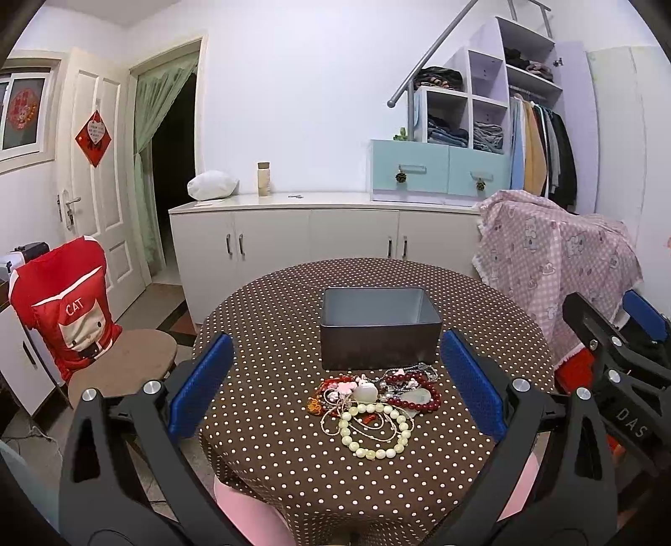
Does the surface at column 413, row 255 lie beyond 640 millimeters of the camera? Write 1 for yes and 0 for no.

1

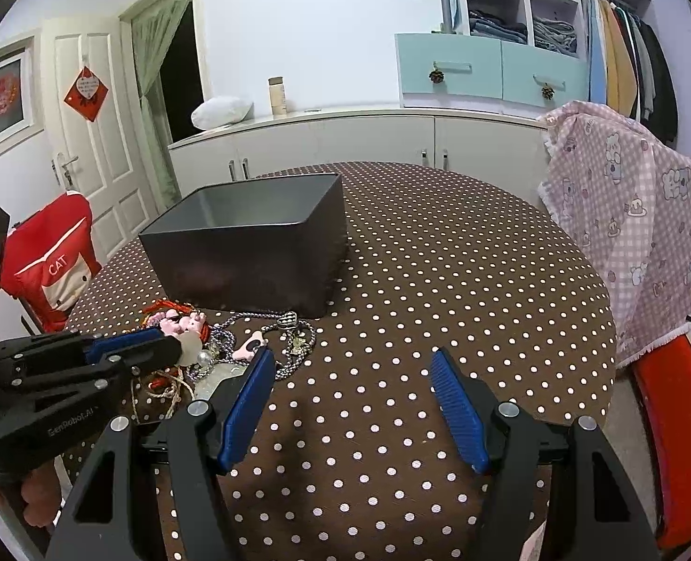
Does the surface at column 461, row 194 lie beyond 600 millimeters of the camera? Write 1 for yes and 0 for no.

0

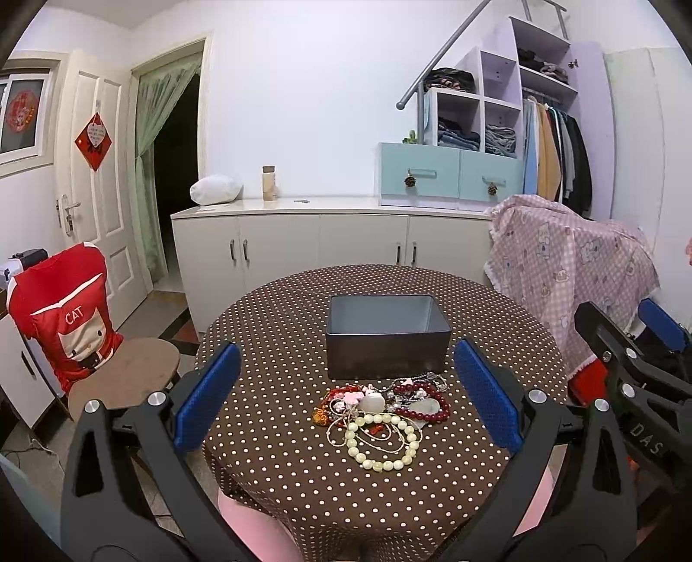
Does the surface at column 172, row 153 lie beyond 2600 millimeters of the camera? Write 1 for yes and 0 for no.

0

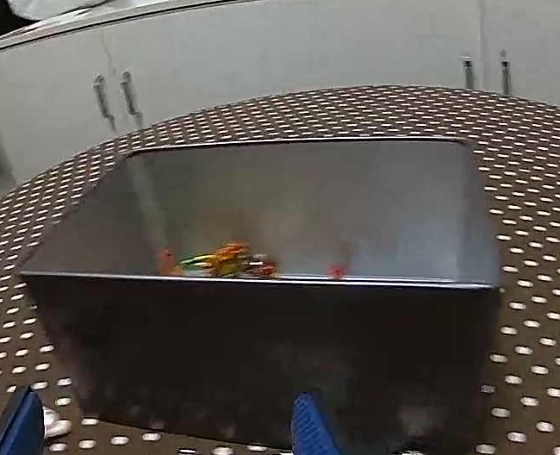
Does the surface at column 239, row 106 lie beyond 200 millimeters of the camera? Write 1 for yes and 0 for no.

1

